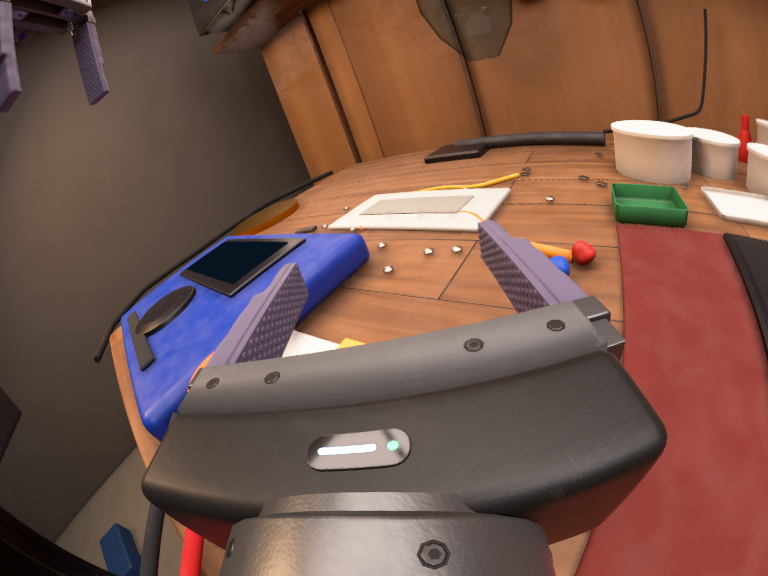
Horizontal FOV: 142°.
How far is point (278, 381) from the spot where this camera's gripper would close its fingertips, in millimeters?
123

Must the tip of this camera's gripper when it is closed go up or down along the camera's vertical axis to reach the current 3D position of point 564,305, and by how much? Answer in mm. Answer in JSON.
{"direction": "down", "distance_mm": 22}

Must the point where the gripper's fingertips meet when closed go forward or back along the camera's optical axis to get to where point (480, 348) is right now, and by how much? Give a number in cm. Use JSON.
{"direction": "back", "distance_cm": 11.9}

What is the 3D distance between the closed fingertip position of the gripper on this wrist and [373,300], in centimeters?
21.2

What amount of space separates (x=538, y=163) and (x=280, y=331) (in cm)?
75.6

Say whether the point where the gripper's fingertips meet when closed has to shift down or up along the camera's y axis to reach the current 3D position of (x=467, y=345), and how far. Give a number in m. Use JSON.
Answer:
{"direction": "down", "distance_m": 0.030}

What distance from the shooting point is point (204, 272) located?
0.534 meters

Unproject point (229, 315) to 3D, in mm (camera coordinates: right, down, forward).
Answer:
(-200, 36, 366)

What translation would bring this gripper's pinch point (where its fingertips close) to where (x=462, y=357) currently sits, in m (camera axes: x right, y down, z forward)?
(0.014, 0.032, -0.120)

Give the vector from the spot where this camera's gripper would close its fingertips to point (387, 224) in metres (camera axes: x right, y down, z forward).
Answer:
(0.003, -0.100, 0.381)

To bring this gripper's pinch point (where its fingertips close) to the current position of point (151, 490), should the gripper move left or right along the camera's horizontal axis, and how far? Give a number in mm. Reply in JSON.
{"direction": "left", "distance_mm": 55}

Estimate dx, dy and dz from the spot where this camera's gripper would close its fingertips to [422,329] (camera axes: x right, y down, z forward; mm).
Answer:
(37, 60, 134)

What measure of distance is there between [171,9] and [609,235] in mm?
2446

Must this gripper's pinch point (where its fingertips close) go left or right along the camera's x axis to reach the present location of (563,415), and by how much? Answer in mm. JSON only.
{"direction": "right", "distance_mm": 28}

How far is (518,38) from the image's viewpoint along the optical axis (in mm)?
771

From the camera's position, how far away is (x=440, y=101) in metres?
1.098

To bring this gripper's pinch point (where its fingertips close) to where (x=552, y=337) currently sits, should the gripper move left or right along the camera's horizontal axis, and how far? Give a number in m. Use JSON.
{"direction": "right", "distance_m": 0.035}

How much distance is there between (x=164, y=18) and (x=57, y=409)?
233.3 centimetres

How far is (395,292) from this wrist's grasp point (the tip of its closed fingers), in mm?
209

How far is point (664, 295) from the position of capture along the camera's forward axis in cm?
22.1
